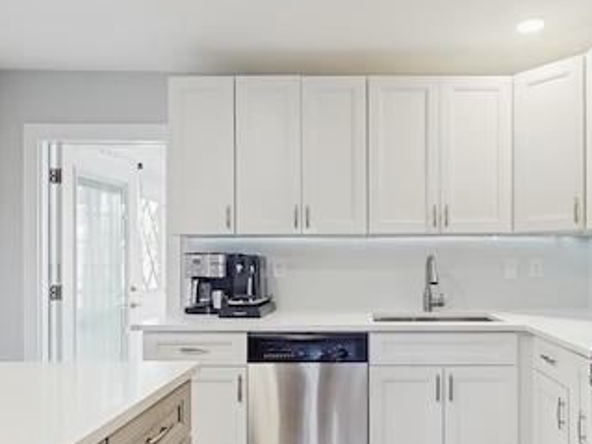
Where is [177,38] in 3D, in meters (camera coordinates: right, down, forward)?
(-0.60, -0.95, 3.14)

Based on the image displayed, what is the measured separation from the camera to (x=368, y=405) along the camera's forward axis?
2.78 meters

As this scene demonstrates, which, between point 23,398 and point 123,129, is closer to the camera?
point 23,398

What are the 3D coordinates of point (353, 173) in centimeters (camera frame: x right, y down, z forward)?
(33, -26, 315)

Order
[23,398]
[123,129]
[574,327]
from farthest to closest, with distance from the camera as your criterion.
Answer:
[123,129] > [574,327] > [23,398]

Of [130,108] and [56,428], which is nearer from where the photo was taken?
[56,428]

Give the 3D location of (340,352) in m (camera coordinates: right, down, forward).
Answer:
(0.23, 0.65, 2.82)

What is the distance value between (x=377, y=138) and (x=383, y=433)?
61.6 inches

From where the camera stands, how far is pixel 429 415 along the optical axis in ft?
9.00

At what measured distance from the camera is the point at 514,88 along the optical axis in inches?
120

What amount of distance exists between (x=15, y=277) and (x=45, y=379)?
2453 millimetres

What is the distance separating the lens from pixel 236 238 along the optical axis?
3.45 meters

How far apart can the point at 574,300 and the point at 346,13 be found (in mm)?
2104

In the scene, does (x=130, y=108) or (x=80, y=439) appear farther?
(x=130, y=108)

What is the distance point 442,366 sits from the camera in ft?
9.02

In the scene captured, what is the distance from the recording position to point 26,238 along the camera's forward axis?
147 inches

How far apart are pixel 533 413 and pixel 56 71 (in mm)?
3399

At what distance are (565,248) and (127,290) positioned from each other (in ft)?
10.2

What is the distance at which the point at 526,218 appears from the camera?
297 centimetres

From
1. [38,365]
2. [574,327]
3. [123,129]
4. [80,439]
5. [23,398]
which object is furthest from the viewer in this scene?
[123,129]

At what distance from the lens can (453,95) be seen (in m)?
3.10

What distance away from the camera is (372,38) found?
3.00 meters

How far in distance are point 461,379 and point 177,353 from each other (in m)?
1.43
